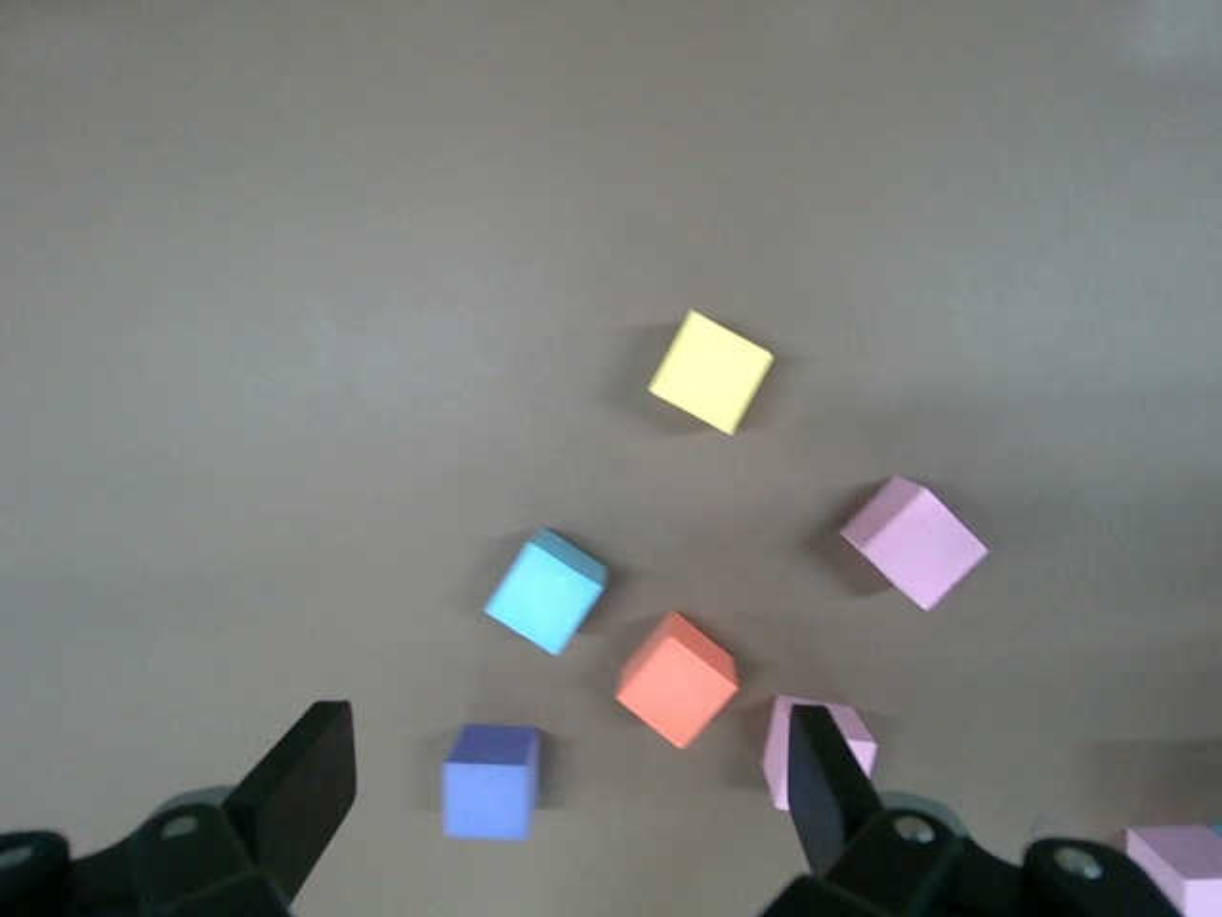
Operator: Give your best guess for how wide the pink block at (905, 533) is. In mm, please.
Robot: 82 millimeters
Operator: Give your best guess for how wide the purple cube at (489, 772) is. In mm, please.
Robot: 69 millimeters
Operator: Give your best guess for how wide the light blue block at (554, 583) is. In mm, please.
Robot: 62 millimeters
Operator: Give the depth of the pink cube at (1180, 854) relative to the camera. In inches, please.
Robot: 21.7 inches
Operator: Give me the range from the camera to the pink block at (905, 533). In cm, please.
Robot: 50.2 centimeters
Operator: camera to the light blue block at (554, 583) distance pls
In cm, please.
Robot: 51.9 centimeters
